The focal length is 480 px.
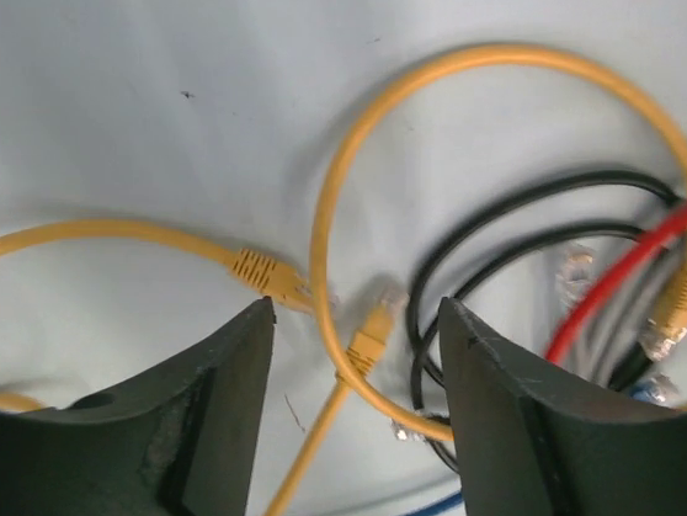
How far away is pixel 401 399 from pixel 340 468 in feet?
0.17

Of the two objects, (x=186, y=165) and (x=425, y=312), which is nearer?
(x=186, y=165)

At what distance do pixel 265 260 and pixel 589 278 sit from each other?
0.431 feet

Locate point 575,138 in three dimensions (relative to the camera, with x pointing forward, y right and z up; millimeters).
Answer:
(166, 82, 42)

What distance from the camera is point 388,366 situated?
211mm

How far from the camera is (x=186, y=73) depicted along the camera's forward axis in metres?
0.15

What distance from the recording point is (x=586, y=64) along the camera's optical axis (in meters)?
0.15

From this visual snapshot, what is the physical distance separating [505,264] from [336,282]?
0.07 metres

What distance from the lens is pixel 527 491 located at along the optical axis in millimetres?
69

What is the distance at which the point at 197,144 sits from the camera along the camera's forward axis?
0.16 m

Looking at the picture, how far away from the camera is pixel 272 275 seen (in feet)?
0.59

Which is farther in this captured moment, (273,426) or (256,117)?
(273,426)

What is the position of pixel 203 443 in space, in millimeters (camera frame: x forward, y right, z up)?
(82, -24, -31)

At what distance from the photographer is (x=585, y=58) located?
153 mm

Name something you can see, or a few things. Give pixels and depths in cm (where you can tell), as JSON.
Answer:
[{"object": "pale table", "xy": [147, 59], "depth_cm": 14.6}, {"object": "yellow cable", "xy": [479, 62]}]

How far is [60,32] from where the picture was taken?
0.14 metres

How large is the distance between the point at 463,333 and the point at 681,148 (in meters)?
0.12

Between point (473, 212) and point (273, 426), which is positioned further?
point (273, 426)
